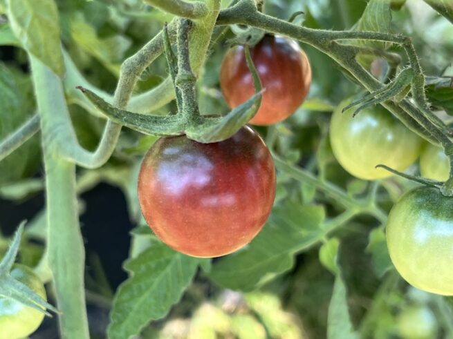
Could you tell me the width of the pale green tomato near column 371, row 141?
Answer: roughly 2.7cm
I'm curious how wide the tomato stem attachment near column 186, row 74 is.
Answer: roughly 0.3cm
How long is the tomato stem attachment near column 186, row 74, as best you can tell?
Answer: roughly 2.0cm
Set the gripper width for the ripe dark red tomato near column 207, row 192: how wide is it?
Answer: roughly 3.0cm
